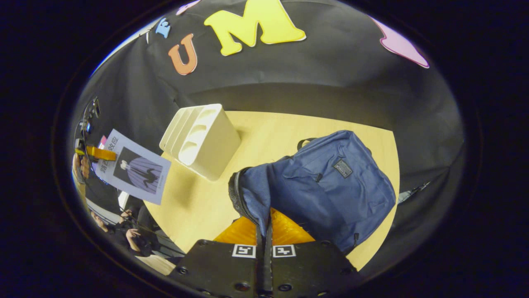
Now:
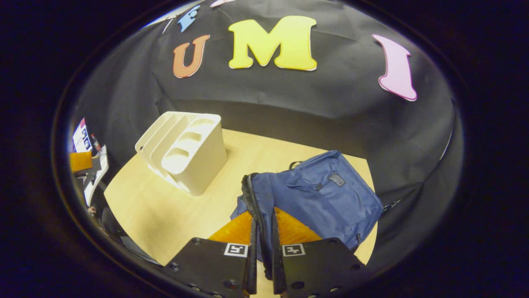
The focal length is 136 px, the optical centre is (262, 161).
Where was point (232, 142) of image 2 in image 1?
[245, 123]
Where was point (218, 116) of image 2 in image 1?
[219, 105]
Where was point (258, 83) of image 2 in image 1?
[253, 63]
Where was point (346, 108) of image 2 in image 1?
[354, 75]
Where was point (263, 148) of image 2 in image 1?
[275, 127]
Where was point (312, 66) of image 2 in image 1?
[301, 36]
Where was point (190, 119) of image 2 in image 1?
[198, 112]
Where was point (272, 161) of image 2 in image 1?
[284, 139]
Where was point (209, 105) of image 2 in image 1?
[218, 92]
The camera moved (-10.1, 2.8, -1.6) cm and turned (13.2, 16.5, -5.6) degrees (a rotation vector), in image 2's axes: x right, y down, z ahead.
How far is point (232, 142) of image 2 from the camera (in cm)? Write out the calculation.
Match in image 1: (245, 123)
Lens distortion: too large to triangulate
Estimated depth ~ 61.2 cm
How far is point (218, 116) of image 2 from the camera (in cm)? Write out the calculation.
Match in image 1: (219, 105)
Lens distortion: too large to triangulate
Estimated depth ~ 41.3 cm
